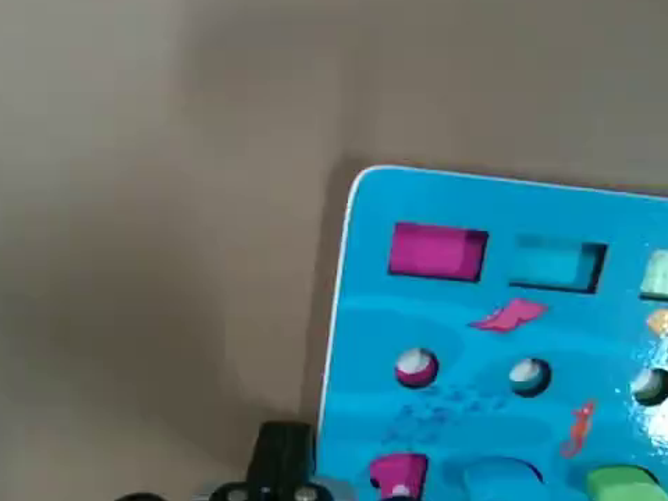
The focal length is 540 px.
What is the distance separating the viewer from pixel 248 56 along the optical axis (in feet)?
0.43

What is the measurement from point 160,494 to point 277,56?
12.7cm

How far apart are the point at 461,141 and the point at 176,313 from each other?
0.286ft

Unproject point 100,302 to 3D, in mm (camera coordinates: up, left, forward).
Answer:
(-14, 62, 140)

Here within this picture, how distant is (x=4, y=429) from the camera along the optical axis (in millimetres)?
146

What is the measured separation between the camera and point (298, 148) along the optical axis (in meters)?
0.14

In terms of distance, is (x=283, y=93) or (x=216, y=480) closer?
(x=283, y=93)

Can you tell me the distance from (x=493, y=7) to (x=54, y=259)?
12.6 centimetres

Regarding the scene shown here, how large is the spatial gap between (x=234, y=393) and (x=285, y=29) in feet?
0.32

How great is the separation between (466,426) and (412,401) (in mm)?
18

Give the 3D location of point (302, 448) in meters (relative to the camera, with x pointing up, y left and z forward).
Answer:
(-0.048, 0.008, 0.129)

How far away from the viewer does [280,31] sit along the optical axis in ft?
0.43

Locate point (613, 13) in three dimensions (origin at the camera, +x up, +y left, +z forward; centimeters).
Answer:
(5.8, -6.8, 13.7)

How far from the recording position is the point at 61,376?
0.14m

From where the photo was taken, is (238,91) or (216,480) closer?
(238,91)

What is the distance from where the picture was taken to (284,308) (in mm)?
146

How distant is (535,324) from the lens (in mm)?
145

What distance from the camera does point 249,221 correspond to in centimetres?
14.0

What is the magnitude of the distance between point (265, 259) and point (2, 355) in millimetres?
76

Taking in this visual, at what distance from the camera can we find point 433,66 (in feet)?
0.45
